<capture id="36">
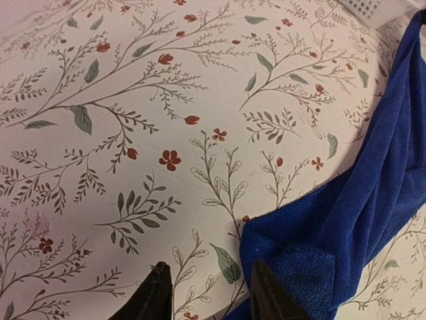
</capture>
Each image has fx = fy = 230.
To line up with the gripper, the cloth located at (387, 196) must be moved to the left in this image.
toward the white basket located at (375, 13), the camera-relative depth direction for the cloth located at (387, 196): farther
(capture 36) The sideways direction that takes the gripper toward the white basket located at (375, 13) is right.
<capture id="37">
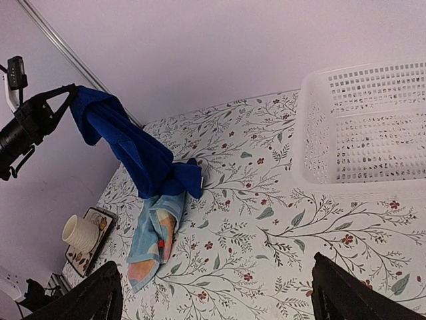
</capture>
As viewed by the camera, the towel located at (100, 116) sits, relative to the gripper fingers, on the left.
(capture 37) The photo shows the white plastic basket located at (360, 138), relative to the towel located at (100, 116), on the right.
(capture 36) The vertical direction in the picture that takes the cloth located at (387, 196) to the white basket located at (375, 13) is up.
